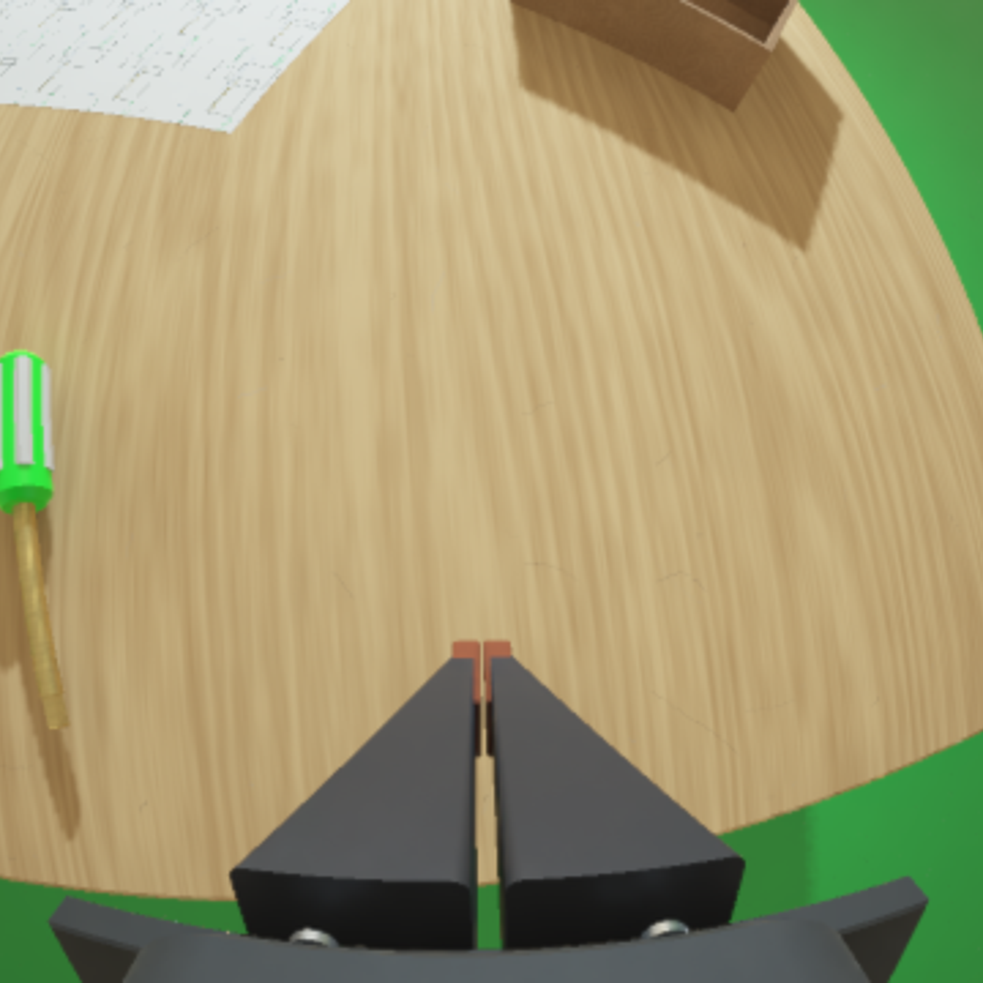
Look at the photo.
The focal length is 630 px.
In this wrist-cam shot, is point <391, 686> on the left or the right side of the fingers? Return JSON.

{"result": "left"}

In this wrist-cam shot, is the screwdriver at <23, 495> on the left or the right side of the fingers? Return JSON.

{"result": "left"}

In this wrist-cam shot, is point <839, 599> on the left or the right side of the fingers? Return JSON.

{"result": "right"}

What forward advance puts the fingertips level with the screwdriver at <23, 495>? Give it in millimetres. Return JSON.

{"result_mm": 9}

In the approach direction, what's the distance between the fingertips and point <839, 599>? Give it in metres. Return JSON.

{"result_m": 0.051}

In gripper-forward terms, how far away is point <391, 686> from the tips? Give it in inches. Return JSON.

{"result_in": 0.8}

